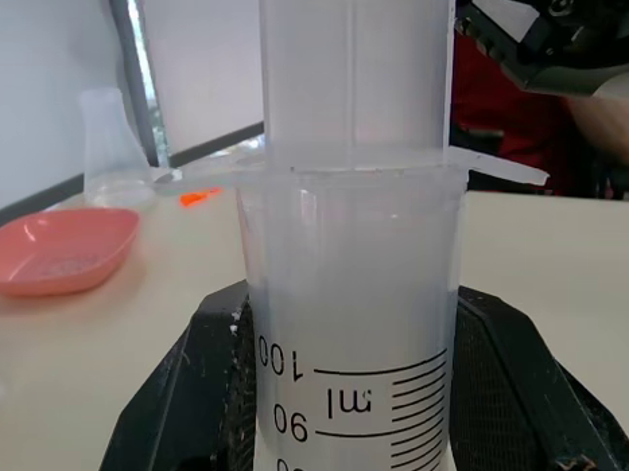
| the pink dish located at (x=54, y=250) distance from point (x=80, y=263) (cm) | 4.0 |
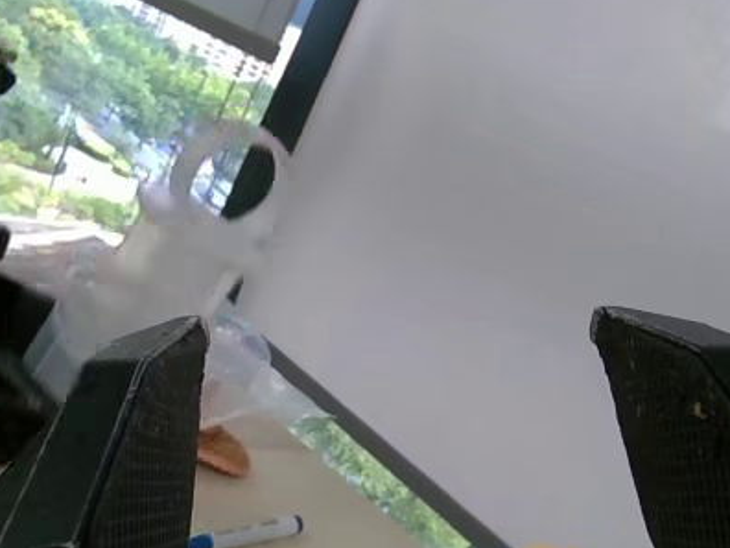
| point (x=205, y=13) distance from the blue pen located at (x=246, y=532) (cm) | 64.4 |
